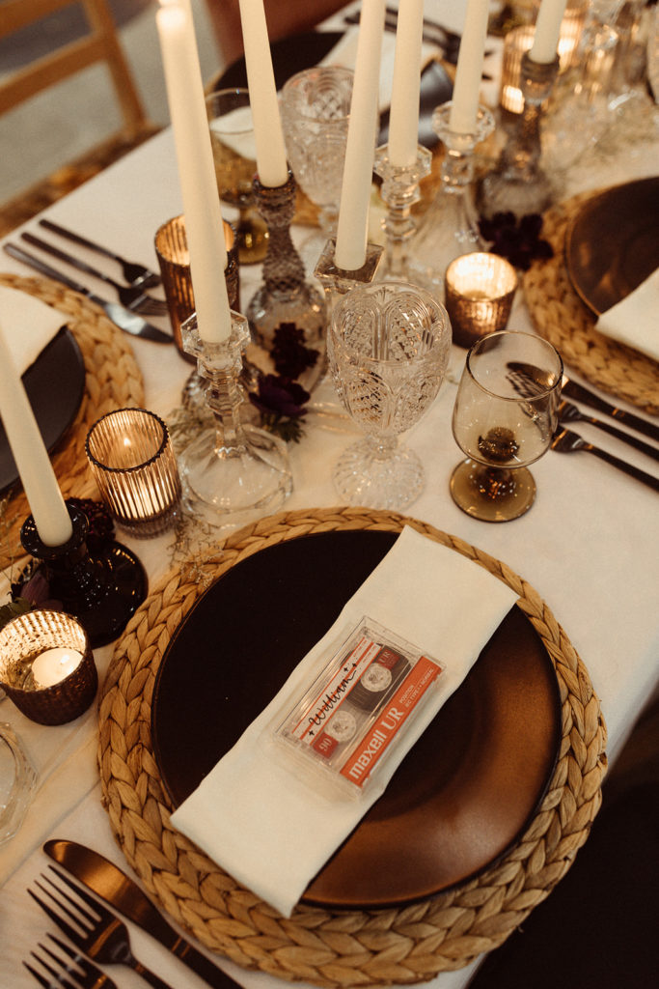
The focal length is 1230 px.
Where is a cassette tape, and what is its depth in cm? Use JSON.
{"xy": [360, 706], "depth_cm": 77.4}
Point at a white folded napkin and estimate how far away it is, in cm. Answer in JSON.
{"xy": [255, 768], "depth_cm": 76.5}
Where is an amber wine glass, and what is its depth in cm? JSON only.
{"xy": [504, 421], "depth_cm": 88.9}
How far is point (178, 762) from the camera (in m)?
0.77
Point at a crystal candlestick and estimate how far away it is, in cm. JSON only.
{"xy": [231, 444], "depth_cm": 91.8}
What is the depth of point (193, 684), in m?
0.80
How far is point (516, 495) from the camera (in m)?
0.94
